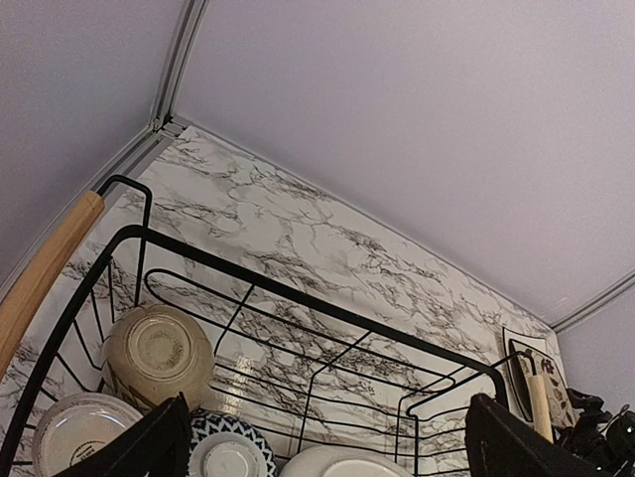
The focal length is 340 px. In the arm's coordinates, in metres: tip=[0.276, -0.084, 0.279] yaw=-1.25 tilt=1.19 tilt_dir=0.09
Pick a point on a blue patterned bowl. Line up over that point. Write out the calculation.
Blue patterned bowl: pixel (228, 447)
Going straight down, the gripper lands at: (206, 450)
Gap right in the image ≈ 0.019 m
Gap up in the image ≈ 0.005 m
Image right, in the arm's axes = (cos(yaw), sin(yaw)) = (cos(-1.25), sin(-1.25)) = (0.315, -0.949)
Image up, in the arm's axes = (-sin(yaw), cos(yaw)) = (0.949, 0.315)
Move = gap right × image right + gap up × image up = 0.019 × (0.315, -0.949) + 0.005 × (0.949, 0.315) = (0.011, -0.016) m
New position = tip + move = (0.276, -0.084) + (0.011, -0.016) = (0.287, -0.100) m
Length of the move = √(0.011² + (-0.016)²) = 0.019 m
Lined up already (within 0.02 m)? 0.019 < 0.02, so yes
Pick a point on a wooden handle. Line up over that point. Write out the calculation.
Wooden handle: pixel (50, 263)
Going straight down, the gripper lands at: (206, 450)
Gap right in the image ≈ -0.127 m
Gap up in the image ≈ 0.064 m
Image right, in the arm's axes = (cos(yaw), sin(yaw)) = (cos(-1.25), sin(-1.25)) = (0.315, -0.949)
Image up, in the arm's axes = (-sin(yaw), cos(yaw)) = (0.949, 0.315)
Move = gap right × image right + gap up × image up = -0.127 × (0.315, -0.949) + 0.064 × (0.949, 0.315) = (0.021, 0.141) m
New position = tip + move = (0.276, -0.084) + (0.021, 0.141) = (0.297, 0.057) m
Length of the move = √(0.021² + 0.141²) = 0.143 m
Lined up already (within 0.02 m)? 0.143 ≥ 0.02, so no
